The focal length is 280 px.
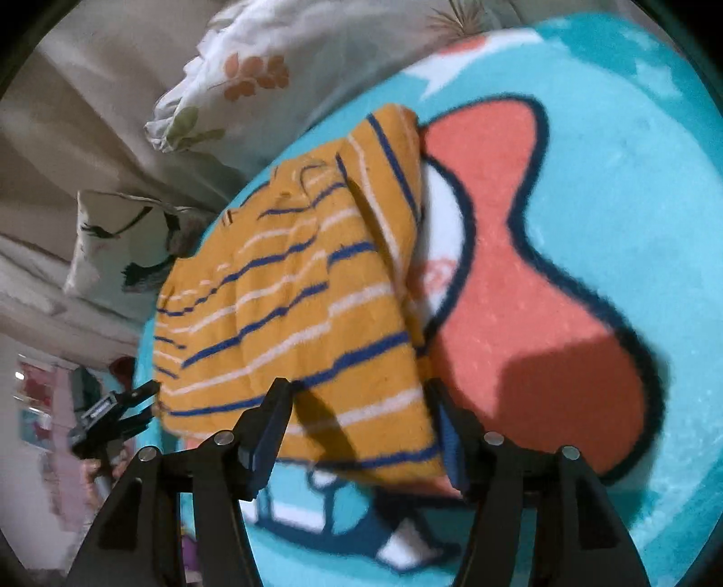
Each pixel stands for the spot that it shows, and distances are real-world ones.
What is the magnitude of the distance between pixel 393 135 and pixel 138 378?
2.451 ft

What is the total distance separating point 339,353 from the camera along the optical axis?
112 mm

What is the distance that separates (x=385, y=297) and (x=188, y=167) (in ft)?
1.453

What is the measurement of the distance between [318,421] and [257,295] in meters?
0.086

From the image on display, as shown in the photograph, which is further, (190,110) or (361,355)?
(190,110)

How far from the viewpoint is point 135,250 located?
14.57 inches

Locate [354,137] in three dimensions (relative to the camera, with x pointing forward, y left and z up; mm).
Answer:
(162, 2, 117)

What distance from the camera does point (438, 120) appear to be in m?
0.163

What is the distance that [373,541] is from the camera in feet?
0.343

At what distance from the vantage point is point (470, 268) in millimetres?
122

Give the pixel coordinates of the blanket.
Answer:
(633, 158)

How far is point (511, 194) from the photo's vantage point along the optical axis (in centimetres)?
11.6

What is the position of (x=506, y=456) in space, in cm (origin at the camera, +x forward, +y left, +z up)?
(6.3, -4.3, -4.2)

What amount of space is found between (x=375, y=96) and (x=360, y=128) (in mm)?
122

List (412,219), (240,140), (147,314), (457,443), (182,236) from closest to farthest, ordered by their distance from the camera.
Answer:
(457,443)
(412,219)
(240,140)
(182,236)
(147,314)

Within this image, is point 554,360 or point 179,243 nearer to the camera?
point 554,360

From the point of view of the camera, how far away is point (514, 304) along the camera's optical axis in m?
0.104

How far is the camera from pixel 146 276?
443 mm
